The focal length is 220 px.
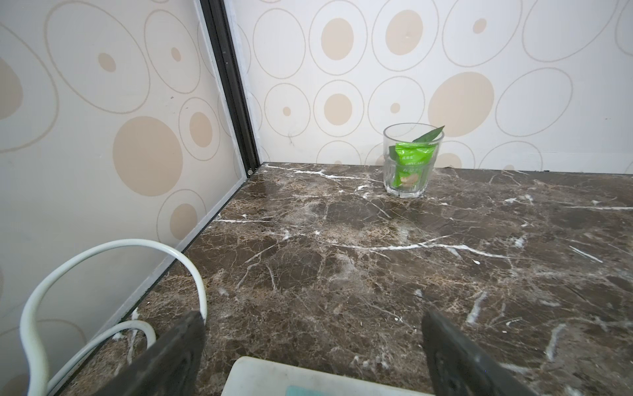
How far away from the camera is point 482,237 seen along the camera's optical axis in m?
0.276

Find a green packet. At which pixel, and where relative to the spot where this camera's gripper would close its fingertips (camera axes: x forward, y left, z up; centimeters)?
(415, 160), offset (22.6, -14.7, 10.0)

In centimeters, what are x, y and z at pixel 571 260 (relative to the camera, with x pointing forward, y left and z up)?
(24.0, -28.0, -6.3)

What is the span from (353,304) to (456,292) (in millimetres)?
104

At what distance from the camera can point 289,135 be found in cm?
50.7

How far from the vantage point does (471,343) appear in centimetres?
7.3

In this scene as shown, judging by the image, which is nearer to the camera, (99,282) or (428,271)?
(428,271)

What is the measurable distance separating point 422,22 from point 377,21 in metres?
0.071

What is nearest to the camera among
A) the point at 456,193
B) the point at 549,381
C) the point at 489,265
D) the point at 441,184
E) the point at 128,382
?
the point at 128,382

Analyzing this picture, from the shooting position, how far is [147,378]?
6.3cm

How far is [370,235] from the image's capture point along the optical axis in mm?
295

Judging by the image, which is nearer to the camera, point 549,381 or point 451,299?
point 549,381

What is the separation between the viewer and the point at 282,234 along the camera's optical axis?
12.23 inches

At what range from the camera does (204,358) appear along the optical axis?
19.3 cm

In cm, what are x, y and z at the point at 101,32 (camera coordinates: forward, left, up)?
(25.1, 24.1, 17.6)

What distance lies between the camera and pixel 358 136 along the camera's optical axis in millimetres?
474

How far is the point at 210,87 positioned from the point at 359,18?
0.294 meters

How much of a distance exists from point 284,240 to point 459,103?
388 mm
